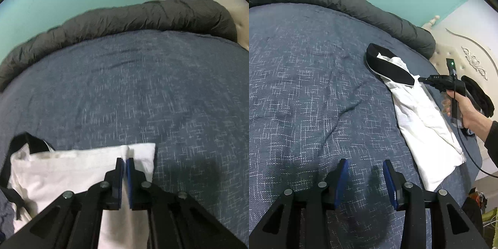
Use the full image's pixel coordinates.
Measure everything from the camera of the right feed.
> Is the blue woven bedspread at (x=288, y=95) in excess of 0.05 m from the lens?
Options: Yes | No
Yes
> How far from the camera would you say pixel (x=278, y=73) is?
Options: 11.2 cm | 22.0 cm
11.2 cm
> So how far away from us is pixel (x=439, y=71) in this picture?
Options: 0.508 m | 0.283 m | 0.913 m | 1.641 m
0.913 m
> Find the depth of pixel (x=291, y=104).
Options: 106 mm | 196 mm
106 mm
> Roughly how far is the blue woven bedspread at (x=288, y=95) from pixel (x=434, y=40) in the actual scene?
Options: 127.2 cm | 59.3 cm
127.2 cm
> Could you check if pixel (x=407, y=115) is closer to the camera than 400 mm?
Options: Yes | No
Yes
